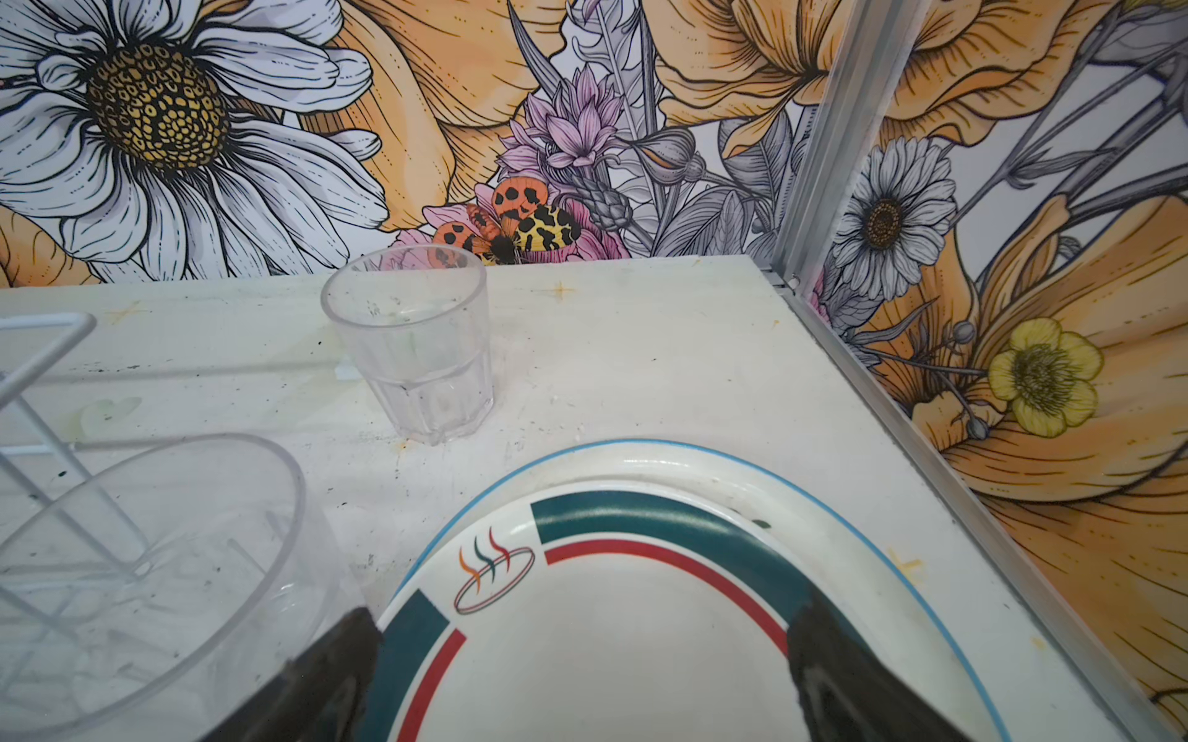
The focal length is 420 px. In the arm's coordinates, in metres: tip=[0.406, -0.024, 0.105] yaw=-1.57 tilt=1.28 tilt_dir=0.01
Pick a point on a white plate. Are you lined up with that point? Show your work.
White plate: at (542, 645)
Spot straight below the gripper: (579, 709)
Gap right in the picture ≈ -0.014 m
Gap up in the picture ≈ 0.018 m
Picture right, in the arm's axes = (cos(yaw), sin(yaw)) = (cos(-1.57), sin(-1.57)) = (0.001, -1.000)
Picture up, in the arm's axes = (-sin(yaw), cos(yaw)) = (1.000, 0.001)
Move = gap right * picture right + gap up * picture up = -0.014 * (0.001, -1.000) + 0.018 * (1.000, 0.001) = (0.018, 0.014) m
Target = tip + move = (0.406, -0.024) + (0.018, 0.014) = (0.424, -0.010) m
Distance to move = sqrt(0.018^2 + 0.014^2) = 0.023 m
Lined up (within 0.02 m)? 0.023 >= 0.02, so no
